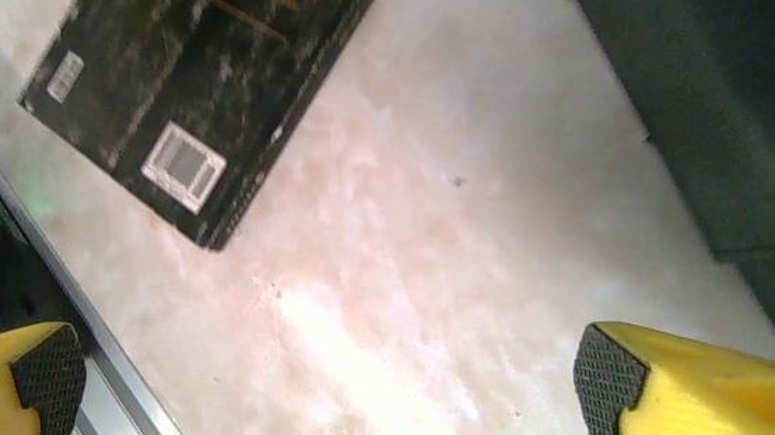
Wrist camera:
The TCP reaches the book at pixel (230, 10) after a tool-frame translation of 1.9 in to the left, 0.5 in up and 8.0 in forward.
